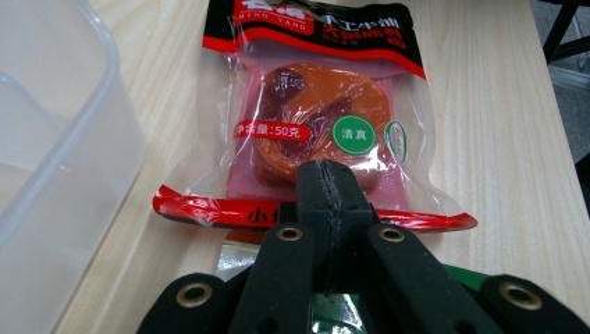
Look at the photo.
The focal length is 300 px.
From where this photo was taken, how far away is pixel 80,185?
around 86 mm
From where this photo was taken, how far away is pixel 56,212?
around 79 mm
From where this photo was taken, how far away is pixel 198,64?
around 157 mm
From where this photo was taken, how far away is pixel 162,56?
around 157 mm
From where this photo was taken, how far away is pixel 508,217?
around 130 mm
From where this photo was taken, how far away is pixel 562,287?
around 118 mm
